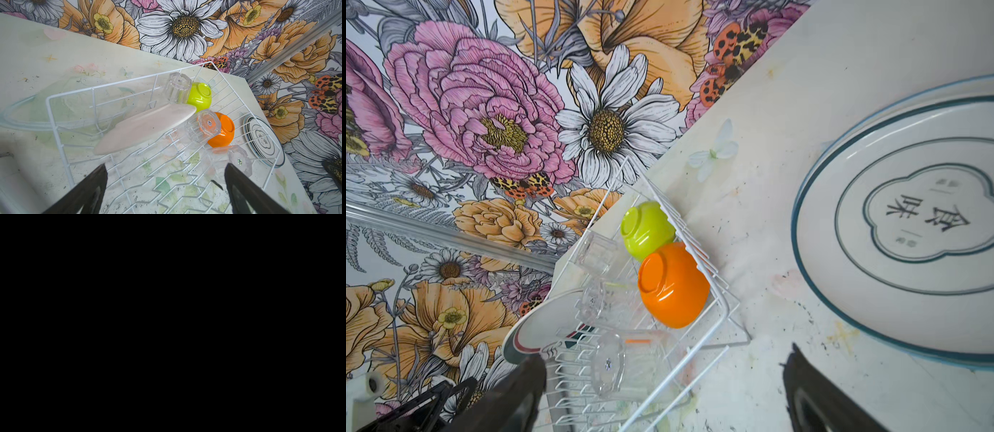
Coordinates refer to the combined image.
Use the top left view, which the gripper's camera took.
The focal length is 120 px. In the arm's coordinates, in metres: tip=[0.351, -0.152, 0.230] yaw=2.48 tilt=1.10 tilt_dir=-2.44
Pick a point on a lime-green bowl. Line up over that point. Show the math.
Lime-green bowl: at (200, 97)
Spot straight below the gripper: (127, 184)
Gap right in the image ≈ 0.175 m
Gap up in the image ≈ 0.213 m
Image right, in the arm's axes = (cos(yaw), sin(yaw)) = (cos(2.48), sin(2.48)) = (-0.789, 0.614)
Image up, in the arm's axes = (-sin(yaw), cos(yaw)) = (-0.614, -0.789)
Move = gap right × image right + gap up × image up = 0.175 × (-0.789, 0.614) + 0.213 × (-0.614, -0.789) = (-0.269, -0.061) m
New position = tip + move = (0.351, -0.152) + (-0.269, -0.061) = (0.082, -0.213) m
Distance to move = √((-0.269)² + (-0.061)²) = 0.276 m
Lined up to begin with (within 0.02 m)? 0.276 ≥ 0.02, so no
